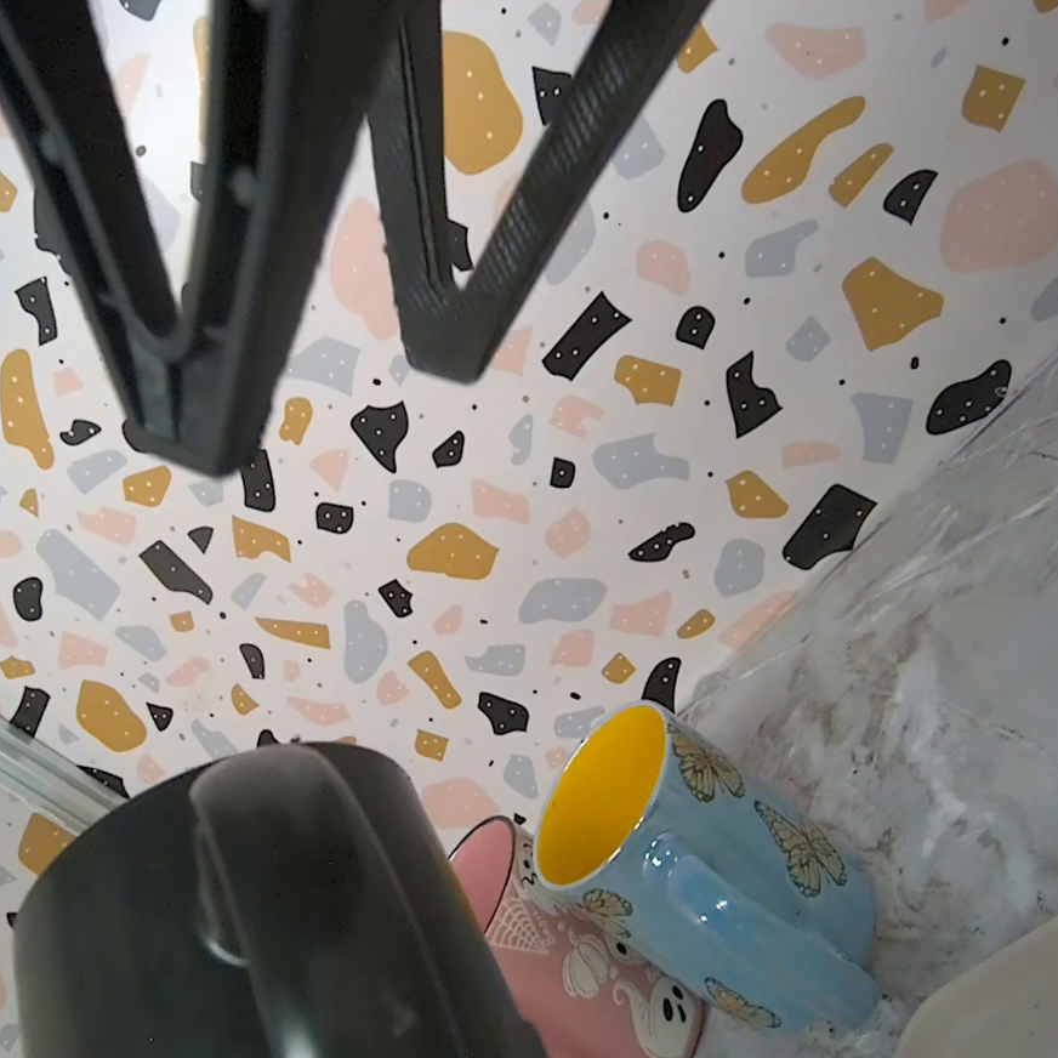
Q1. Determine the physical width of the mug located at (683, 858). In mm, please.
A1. 77 millimeters.

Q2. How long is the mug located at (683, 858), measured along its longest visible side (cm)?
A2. 14.6 centimeters.

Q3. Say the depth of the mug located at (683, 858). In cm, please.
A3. 28.3 centimeters.

